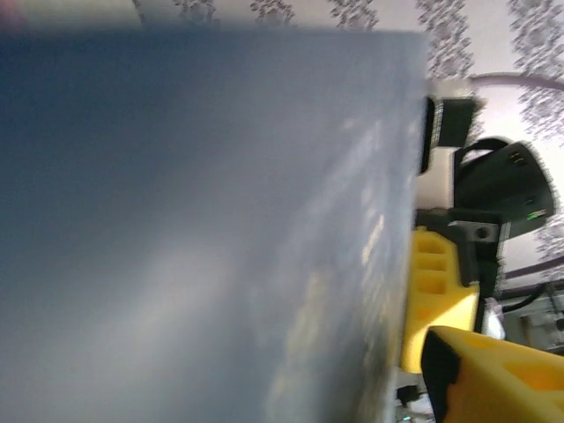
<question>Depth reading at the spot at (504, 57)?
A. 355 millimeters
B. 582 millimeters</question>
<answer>B. 582 millimeters</answer>
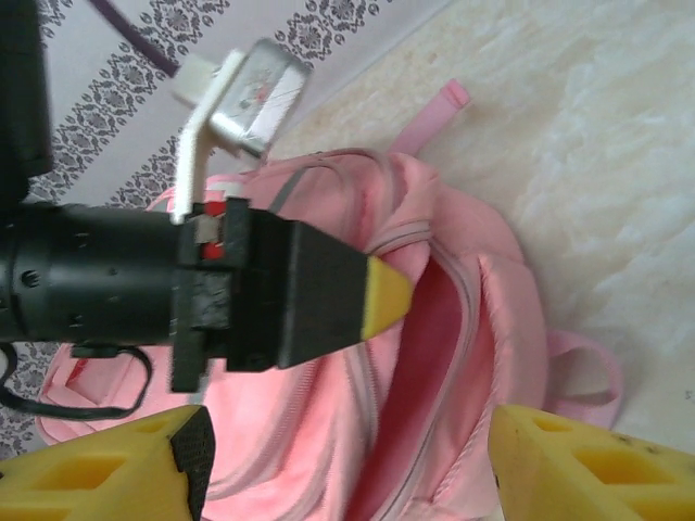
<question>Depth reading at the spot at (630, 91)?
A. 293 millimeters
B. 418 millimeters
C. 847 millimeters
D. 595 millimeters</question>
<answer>A. 293 millimeters</answer>
